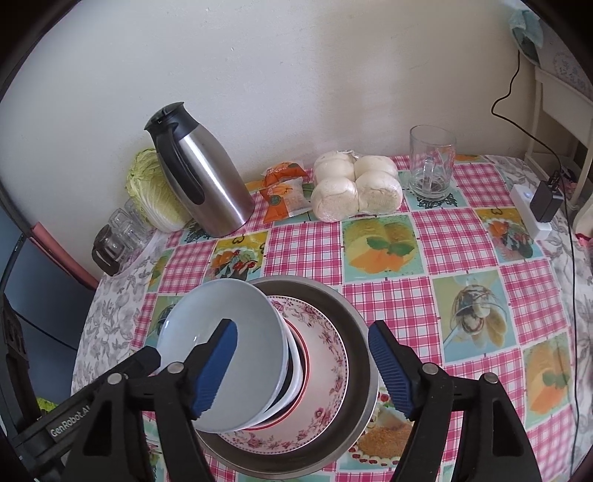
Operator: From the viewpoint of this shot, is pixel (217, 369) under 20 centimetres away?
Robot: Yep.
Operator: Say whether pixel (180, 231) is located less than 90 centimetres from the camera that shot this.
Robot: Yep.
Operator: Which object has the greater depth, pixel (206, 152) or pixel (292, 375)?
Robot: Pixel (206, 152).
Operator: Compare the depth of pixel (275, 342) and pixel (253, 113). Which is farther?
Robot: Pixel (253, 113).
